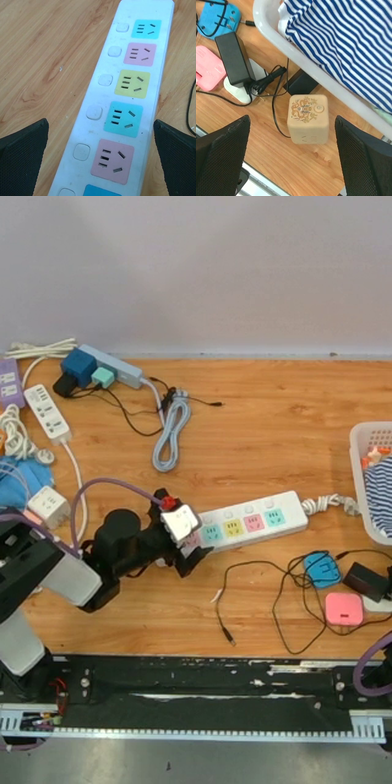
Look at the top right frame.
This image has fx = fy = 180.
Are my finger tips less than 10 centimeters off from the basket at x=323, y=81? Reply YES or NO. YES
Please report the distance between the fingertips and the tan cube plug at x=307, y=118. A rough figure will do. I'd put it at 10 centimeters.
